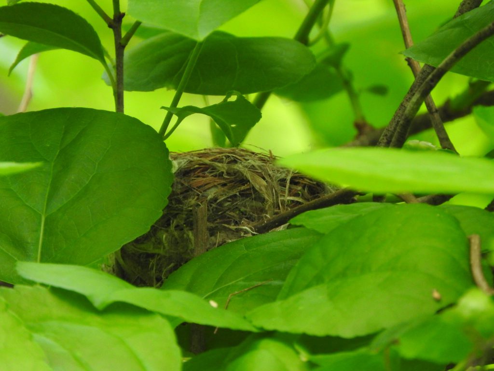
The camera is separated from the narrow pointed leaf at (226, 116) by thirty-one centimetres.
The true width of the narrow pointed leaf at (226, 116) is two centimetres.
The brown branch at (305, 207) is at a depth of thirty-one centimetres.
